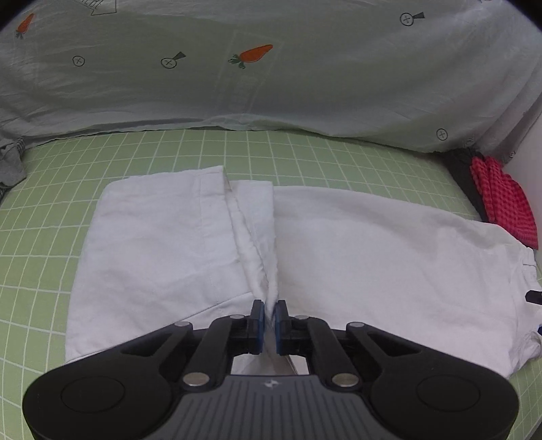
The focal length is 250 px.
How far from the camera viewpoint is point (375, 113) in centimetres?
40.6

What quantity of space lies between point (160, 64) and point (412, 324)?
507 mm

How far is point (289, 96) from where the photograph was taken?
0.384 metres

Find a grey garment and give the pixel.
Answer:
(10, 162)

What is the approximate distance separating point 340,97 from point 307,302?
36.6 centimetres

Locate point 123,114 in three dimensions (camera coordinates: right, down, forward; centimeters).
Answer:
(-28.4, -25.5, 37.7)

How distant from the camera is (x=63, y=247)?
0.764 feet

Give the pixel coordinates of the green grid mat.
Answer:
[44,216]

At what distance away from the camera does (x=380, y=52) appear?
29.8cm

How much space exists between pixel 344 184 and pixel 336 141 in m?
0.141

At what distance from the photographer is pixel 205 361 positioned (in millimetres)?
68

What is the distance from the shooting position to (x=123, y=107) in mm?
368

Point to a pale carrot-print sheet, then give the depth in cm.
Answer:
(271, 68), 33.3 cm

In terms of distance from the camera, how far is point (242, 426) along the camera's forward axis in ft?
0.146

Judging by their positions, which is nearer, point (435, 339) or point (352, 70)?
point (435, 339)

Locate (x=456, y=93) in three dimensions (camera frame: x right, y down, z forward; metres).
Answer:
(0.375, -0.310, 0.334)

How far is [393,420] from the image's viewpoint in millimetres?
42

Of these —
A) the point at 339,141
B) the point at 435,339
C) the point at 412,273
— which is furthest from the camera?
the point at 339,141

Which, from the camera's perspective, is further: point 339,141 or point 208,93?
point 339,141

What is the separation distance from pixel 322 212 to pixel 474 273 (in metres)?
0.238
